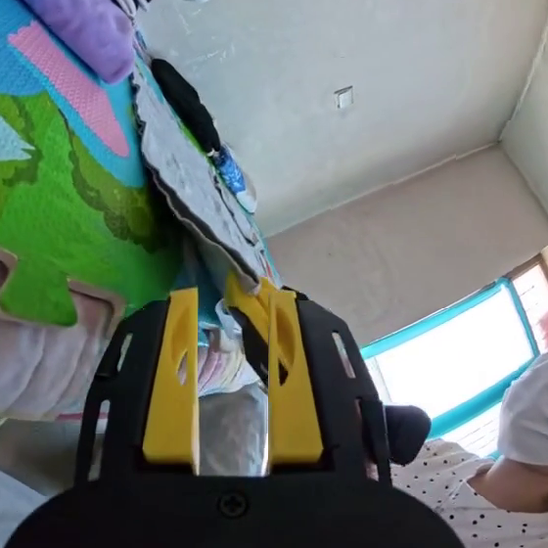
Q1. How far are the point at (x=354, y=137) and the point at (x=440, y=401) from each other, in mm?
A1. ~2146 millimetres.

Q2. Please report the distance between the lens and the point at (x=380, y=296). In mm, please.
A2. ~2019 millimetres.

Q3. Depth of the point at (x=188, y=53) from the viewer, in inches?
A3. ~31 inches.

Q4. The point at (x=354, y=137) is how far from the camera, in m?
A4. ~1.54 metres.

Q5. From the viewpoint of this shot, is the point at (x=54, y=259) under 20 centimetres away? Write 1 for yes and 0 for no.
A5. 1

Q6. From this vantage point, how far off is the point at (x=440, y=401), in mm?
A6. ~1973 millimetres.

